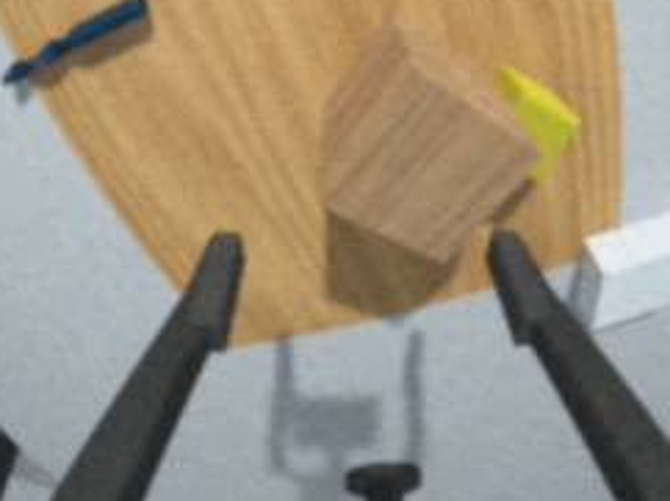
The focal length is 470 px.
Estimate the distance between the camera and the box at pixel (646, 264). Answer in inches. 9.1
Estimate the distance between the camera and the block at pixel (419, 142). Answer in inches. 5.2
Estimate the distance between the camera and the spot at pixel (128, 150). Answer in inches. 8.4
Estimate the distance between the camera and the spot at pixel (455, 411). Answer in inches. 15.9
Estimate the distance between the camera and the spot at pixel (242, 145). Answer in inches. 8.4
